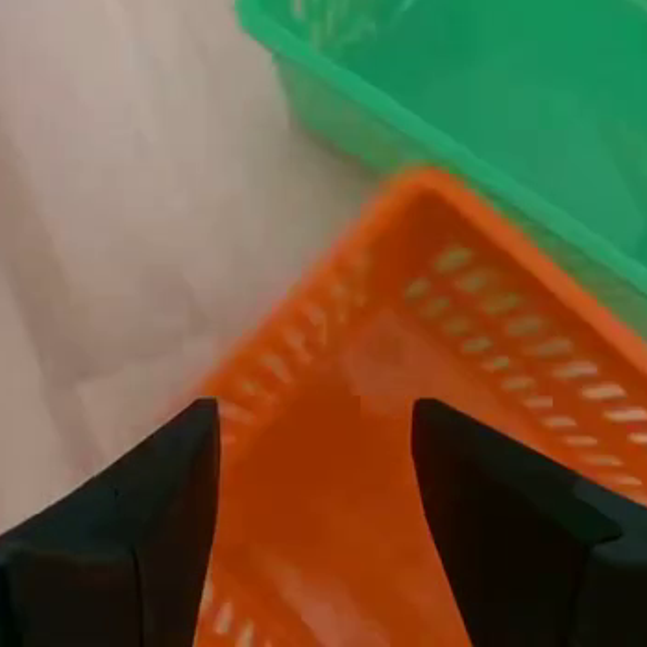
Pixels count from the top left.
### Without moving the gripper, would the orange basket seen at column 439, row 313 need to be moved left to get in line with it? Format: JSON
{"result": true}

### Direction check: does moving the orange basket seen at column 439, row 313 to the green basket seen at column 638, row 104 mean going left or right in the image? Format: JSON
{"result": "right"}

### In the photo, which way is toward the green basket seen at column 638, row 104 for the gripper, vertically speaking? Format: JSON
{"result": "up"}

